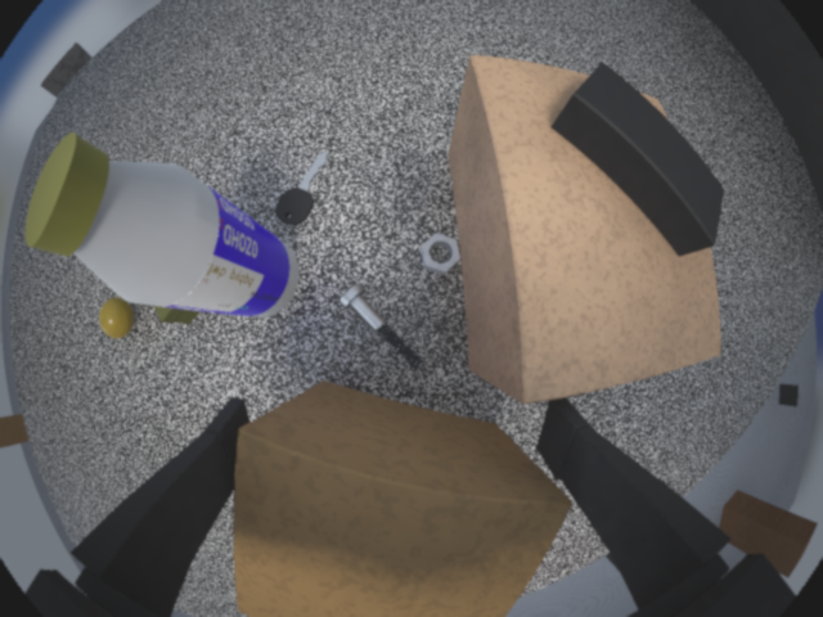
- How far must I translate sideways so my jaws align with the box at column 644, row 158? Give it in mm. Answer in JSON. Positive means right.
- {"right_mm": 79}
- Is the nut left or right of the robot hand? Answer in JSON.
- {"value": "right"}
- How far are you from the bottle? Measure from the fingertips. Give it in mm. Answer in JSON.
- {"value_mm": 98}
